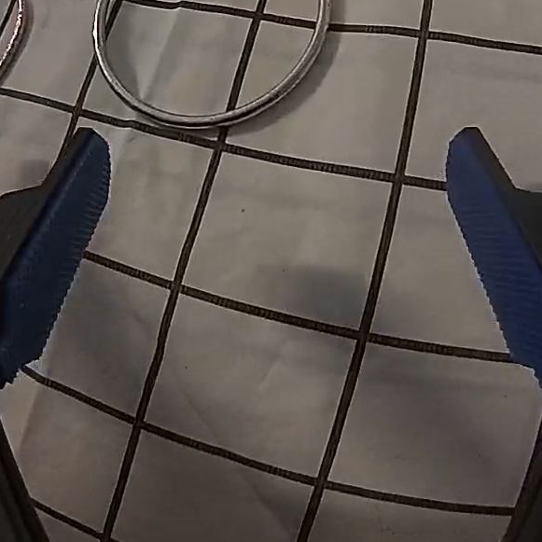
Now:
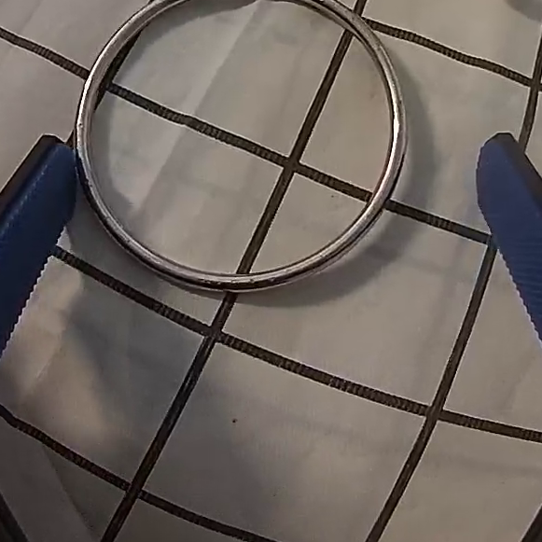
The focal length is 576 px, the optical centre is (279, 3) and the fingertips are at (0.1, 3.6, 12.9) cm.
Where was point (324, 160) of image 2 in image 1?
[280, 6]
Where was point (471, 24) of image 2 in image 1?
out of view
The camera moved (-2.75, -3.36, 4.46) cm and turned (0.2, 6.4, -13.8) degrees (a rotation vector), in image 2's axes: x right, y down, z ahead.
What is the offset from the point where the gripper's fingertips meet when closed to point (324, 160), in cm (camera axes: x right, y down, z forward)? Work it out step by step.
In image 1: (280, 6)
Lens distortion: small
Without the rotation = (280, 6) rotated by (-0.2, -6.4, 13.8) degrees = (215, 0)
Disparity in y = 0 - 160 = -160 px
Pixels from centre = 0 - 3 = -3 px
Depth = (focal length * move down - pixels from centre * move ahead) / disparity = (576 * (-3.36) - (-3) * 4.46) / (-160) = (-1935.36 - (-13.38)) / (-160) = -1921.98 / (-160) = 12.0 cm
Right of the camera = (x - centre x) * depth / focal length = (324 - 279) * 12.0 / 576 = 0.9 cm
Down from the camera = (y - centre y) * depth / focal length = (160 - 3) * 12.0 / 576 = 3.3 cm
Offset = (right, down, depth) - fingertips = (0.9, 3.3, 12.0) - (0.1, 3.6, 12.9) = (0.8, -0.3, -0.9) cm
Would closing now pinch that exact spot? yes
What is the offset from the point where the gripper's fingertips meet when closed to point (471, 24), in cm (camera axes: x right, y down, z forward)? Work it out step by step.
In image 1: out of view, so can't triangulate
Estimated depth ~ 13.5 cm
Right of the camera ~ 4.7 cm
Down from the camera ~ 0.5 cm
Offset = (right, down, depth) - fingertips = (4.7, 0.5, 13.5) - (0.1, 3.6, 12.9) = (4.6, -3.1, 0.6) cm
Would closing now pinch that exact spot? no
